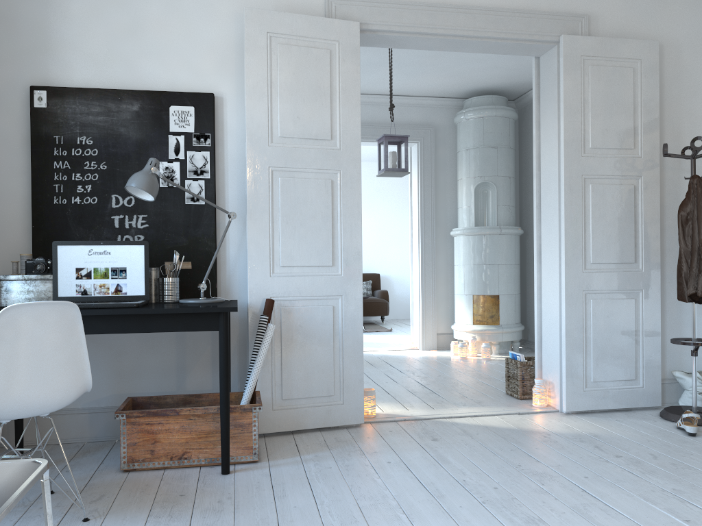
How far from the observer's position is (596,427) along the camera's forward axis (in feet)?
11.4

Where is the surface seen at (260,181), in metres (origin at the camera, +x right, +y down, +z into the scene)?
(-0.49, -0.51, 3.32)

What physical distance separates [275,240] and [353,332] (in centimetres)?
69

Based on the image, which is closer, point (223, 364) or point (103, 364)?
point (223, 364)

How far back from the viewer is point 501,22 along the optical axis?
371cm

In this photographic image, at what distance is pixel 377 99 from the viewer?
6628mm

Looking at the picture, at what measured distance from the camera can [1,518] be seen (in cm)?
121

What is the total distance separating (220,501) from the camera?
2.42 m

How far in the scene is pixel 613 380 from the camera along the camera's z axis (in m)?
3.81

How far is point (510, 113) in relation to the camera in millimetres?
6383

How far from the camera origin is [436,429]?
3.46 meters

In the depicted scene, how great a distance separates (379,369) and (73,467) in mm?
3100

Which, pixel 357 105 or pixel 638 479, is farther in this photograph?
pixel 357 105

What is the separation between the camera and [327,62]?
3.44 m

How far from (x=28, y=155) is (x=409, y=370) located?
349 cm

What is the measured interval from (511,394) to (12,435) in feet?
10.3

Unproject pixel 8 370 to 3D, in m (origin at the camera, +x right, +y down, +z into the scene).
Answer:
(-1.15, 0.33, 2.05)

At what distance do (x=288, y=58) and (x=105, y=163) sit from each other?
1.15m

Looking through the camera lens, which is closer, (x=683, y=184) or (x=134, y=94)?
(x=134, y=94)

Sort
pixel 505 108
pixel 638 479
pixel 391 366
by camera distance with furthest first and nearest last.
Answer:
pixel 505 108
pixel 391 366
pixel 638 479

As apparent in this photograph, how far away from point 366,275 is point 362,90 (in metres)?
4.55

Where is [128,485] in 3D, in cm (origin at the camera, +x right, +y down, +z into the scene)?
(-96, 91, 261)

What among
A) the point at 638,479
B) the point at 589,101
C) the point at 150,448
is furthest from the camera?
the point at 589,101
